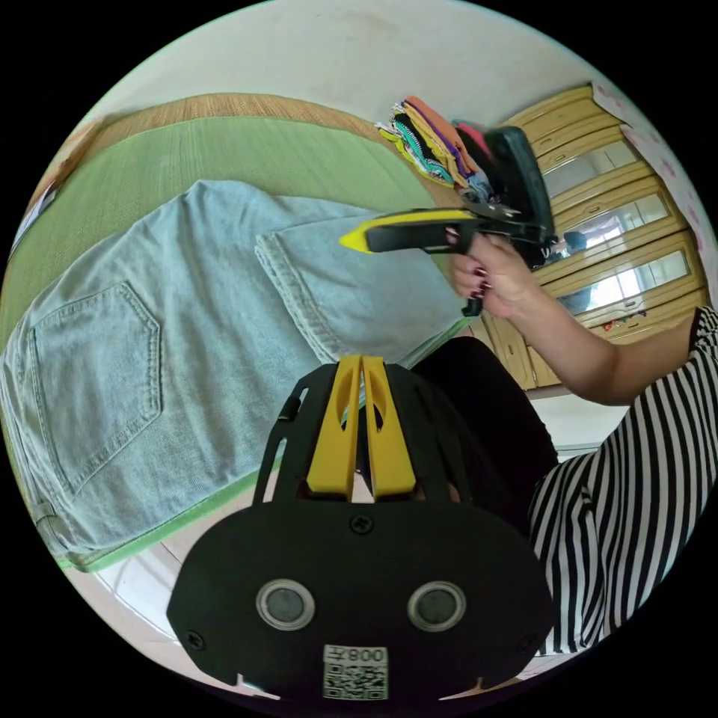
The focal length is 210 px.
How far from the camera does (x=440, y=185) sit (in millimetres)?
517

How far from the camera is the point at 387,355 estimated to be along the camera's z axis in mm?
205

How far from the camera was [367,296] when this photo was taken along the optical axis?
21.6cm

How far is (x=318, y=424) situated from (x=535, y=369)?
1.351 meters

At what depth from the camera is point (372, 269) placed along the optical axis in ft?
0.762

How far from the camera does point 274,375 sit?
0.155 metres

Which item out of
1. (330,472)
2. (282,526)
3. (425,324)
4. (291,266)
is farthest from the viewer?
(425,324)

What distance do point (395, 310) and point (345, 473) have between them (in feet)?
0.653

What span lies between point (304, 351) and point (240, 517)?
0.137 m

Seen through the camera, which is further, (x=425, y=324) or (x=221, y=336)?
(x=425, y=324)

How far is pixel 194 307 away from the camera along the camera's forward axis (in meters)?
0.131

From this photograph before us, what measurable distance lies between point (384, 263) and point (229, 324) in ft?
0.632

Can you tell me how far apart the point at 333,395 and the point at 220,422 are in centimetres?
9.5

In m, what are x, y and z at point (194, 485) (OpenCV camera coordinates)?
(-0.112, 0.079, 0.101)

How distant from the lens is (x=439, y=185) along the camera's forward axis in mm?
517

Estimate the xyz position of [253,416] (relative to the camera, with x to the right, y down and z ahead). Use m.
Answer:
(-0.078, 0.036, 0.139)

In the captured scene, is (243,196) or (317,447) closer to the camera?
(317,447)

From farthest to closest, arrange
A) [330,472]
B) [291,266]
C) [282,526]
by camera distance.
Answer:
[291,266] → [330,472] → [282,526]

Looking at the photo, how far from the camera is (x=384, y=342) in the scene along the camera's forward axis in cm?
20.9

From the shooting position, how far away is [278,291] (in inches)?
6.72

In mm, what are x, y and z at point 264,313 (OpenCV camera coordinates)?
(-81, -44, 162)

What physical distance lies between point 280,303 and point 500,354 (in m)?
1.308

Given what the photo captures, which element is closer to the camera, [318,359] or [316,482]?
[316,482]
